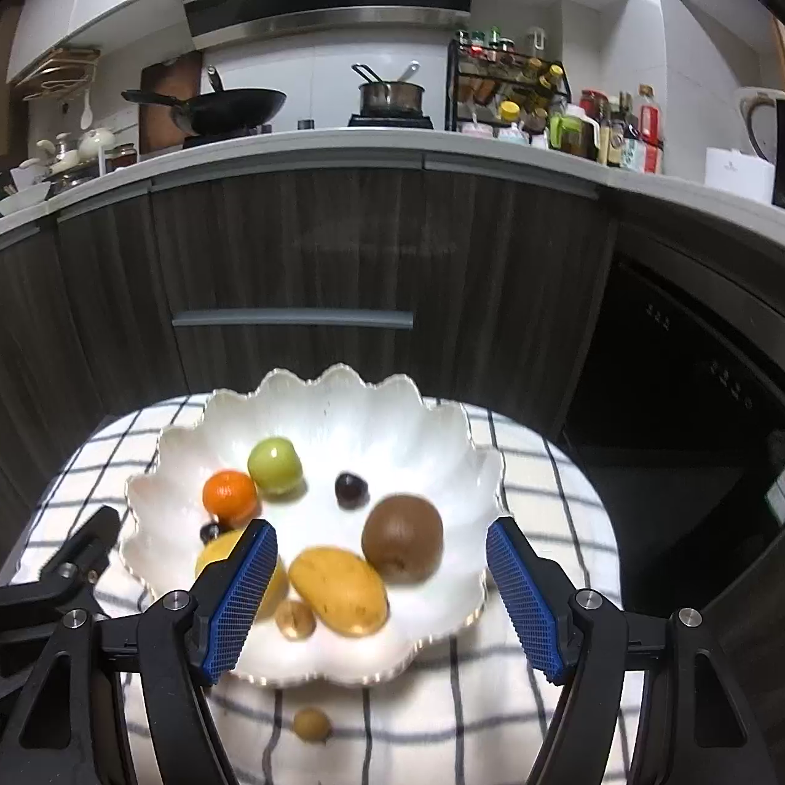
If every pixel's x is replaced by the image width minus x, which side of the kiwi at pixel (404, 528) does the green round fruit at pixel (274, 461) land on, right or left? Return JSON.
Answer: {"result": "right"}
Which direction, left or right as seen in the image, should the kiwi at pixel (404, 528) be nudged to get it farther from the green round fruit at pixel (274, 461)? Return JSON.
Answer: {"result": "right"}
